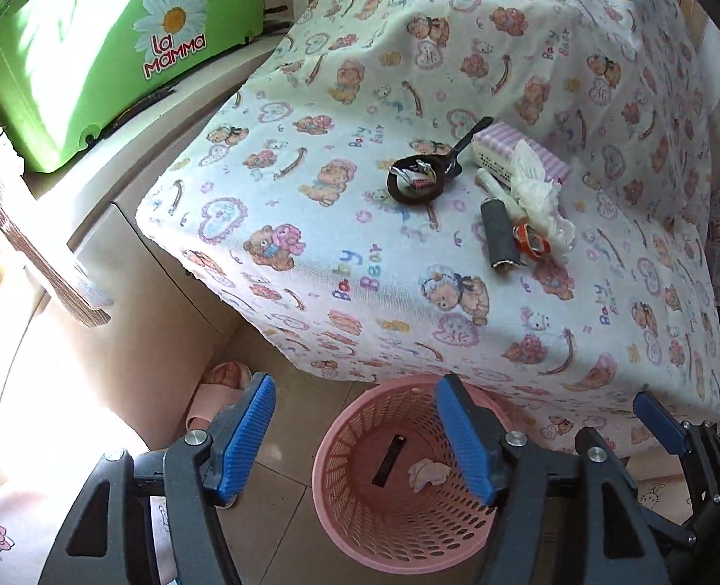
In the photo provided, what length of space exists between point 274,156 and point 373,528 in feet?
1.483

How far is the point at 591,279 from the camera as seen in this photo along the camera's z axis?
0.163 meters

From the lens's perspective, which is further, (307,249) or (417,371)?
(417,371)

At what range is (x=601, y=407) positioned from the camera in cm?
17.9

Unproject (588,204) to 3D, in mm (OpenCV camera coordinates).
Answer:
(203, -79, 203)

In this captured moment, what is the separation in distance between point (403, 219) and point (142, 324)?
31.9 cm

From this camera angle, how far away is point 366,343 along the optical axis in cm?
23.5

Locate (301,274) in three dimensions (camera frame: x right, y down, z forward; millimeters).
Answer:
(-30, -9, 154)

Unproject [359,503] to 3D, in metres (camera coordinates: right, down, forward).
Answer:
(0.001, 0.345, 0.409)

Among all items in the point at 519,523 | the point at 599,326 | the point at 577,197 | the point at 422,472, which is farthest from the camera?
the point at 422,472

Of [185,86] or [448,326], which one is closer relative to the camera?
[448,326]

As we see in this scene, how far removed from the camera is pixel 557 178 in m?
0.170

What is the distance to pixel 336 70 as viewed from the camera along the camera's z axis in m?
0.213

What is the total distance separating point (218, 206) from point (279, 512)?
0.505m

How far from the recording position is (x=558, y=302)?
15.1 cm

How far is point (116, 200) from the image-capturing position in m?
0.206

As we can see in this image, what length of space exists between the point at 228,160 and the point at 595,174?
330 millimetres

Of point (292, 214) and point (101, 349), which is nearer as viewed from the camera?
point (292, 214)

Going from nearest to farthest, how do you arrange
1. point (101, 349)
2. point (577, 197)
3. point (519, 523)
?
point (519, 523) → point (577, 197) → point (101, 349)

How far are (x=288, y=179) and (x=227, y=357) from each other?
45.4cm

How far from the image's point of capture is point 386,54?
0.199 meters

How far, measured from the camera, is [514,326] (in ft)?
0.464

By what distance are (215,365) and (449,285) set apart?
49.7cm
